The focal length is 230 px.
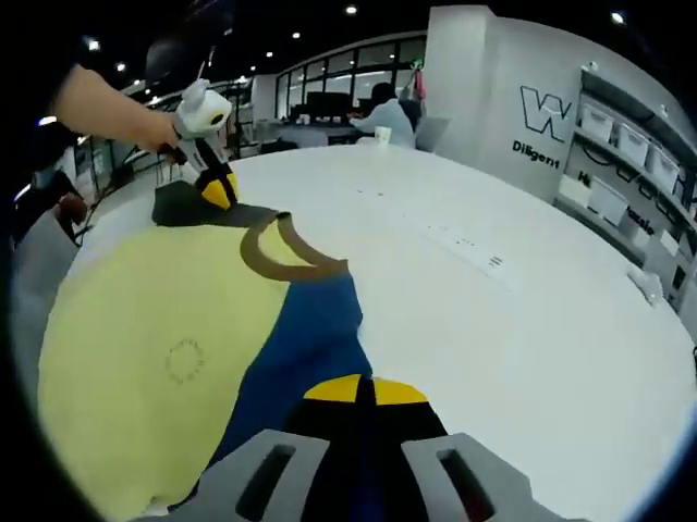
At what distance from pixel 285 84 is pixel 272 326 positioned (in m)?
7.369

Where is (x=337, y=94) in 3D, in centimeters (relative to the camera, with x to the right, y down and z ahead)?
(-30.0, -220.7, 220.5)

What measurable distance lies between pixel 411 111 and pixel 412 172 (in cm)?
198.7

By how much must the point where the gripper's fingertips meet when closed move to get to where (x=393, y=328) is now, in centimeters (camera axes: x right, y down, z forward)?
(1.1, -1.7, 2.5)

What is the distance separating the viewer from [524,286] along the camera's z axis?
19.9 centimetres

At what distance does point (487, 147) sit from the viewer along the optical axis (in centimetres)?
186.7

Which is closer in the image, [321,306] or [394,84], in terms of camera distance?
[321,306]

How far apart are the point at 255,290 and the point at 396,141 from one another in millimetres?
2002

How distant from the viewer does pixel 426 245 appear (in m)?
0.243

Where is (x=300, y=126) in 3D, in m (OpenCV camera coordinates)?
(-0.654, -1.562, 2.043)

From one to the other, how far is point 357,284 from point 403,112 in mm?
2091

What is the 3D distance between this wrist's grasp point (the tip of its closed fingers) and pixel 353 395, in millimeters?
44

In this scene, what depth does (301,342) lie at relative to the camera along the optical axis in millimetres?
134

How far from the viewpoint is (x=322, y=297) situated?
16.5 cm

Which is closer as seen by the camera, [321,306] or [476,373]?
[476,373]

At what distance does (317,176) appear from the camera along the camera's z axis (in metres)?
0.414

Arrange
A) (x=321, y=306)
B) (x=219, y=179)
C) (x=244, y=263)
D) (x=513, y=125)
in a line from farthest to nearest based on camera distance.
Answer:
(x=513, y=125) > (x=219, y=179) > (x=244, y=263) > (x=321, y=306)

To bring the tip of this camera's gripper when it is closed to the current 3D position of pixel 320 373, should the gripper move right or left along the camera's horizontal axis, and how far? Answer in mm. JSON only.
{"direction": "left", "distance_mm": 34}

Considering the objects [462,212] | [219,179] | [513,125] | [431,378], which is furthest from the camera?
[513,125]

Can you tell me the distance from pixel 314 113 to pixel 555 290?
9.537 feet

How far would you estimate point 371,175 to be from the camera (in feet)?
1.452

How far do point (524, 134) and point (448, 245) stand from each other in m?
2.340

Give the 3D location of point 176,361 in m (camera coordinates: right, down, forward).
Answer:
(-0.122, 0.059, 0.108)

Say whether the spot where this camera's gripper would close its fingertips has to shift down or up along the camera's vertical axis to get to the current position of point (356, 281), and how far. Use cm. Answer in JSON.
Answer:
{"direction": "up", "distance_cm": 4.9}

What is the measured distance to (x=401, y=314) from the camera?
0.536ft

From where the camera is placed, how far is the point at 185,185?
1.304ft

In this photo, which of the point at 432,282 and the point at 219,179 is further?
the point at 219,179
